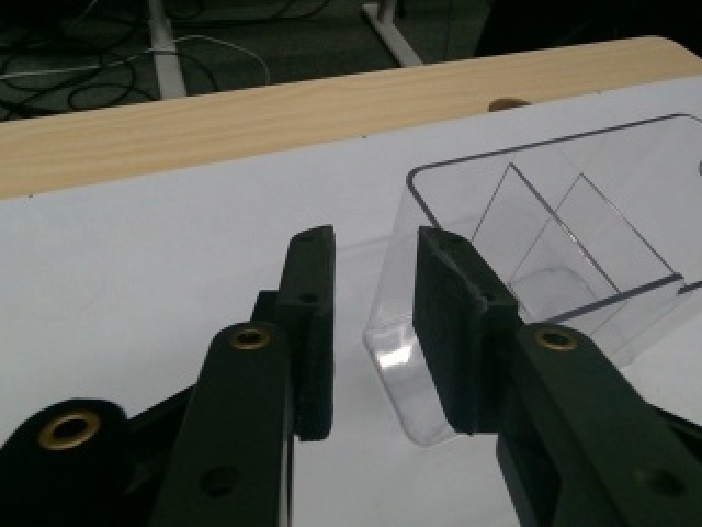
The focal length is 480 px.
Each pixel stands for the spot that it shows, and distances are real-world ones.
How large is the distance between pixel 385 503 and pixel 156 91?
1.381 metres

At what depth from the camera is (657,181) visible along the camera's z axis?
19.8cm

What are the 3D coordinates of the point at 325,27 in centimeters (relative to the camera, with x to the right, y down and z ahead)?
(-8.7, -80.3, 161.3)

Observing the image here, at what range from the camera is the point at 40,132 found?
1.019ft

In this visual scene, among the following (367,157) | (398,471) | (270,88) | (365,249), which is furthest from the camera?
(270,88)

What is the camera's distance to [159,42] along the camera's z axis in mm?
1379

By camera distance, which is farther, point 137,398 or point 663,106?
point 663,106

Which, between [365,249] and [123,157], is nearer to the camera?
[365,249]

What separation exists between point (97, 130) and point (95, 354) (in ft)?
0.597

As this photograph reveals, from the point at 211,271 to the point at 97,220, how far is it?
7.0cm

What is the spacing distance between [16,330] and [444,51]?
62.28 inches

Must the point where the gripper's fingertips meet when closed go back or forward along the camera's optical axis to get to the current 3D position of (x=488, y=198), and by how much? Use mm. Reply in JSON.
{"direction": "forward", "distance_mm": 57}

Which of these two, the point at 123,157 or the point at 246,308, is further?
the point at 123,157

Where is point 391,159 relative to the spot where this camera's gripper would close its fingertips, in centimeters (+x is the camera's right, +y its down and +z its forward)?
(1.8, -6.8, 19.0)

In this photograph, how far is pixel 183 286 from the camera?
0.230 metres

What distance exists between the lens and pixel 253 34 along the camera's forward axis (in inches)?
60.53

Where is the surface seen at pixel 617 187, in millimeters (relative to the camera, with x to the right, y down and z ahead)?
(112, -32, 202)

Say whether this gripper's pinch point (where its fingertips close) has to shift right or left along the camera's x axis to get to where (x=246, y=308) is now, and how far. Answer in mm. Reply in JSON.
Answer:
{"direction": "left", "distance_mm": 58}

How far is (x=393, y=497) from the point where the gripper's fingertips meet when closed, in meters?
0.116

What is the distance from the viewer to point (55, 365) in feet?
0.657

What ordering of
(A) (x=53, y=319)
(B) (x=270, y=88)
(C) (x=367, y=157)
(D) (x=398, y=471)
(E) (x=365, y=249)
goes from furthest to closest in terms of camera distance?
(B) (x=270, y=88)
(C) (x=367, y=157)
(E) (x=365, y=249)
(A) (x=53, y=319)
(D) (x=398, y=471)

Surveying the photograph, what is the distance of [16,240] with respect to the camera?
0.773ft

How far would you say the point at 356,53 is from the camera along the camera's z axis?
1539 mm

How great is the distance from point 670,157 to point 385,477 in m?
0.172

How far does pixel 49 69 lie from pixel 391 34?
1.031 meters

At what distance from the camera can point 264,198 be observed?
0.270 m

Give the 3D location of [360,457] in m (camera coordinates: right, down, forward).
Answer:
(0.004, 0.079, 0.192)
